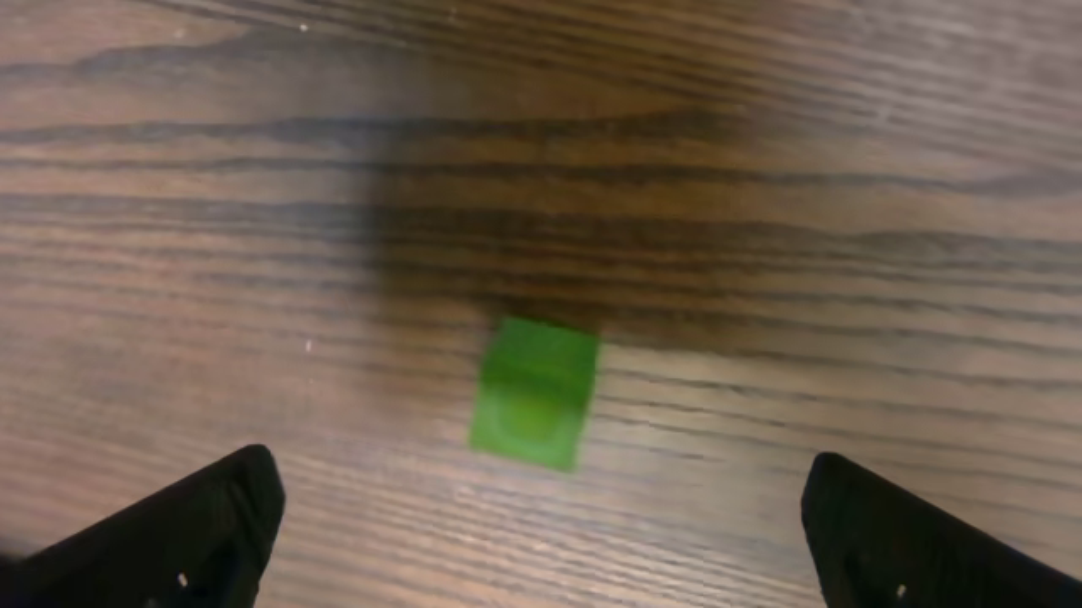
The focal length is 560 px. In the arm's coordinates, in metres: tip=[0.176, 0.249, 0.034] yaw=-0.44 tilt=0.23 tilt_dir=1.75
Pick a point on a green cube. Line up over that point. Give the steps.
Green cube: at (536, 392)
Going straight down, the gripper lands at: (556, 414)
Gap right in the image ≈ -0.004 m
Gap up in the image ≈ 0.005 m
Image right, in the arm's axes = (cos(yaw), sin(yaw)) = (cos(-0.44), sin(-0.44)) = (0.905, -0.426)
Image up, in the arm's axes = (-sin(yaw), cos(yaw)) = (0.426, 0.905)
Move = gap right × image right + gap up × image up = -0.004 × (0.905, -0.426) + 0.005 × (0.426, 0.905) = (-0.001, 0.006) m
Target = tip + move = (0.176, 0.249) + (-0.001, 0.006) = (0.175, 0.255) m
Length of the move = √((-0.001)² + 0.006²) = 0.006 m
Lined up before the move (within 0.02 m)? 0.006 < 0.02, so yes
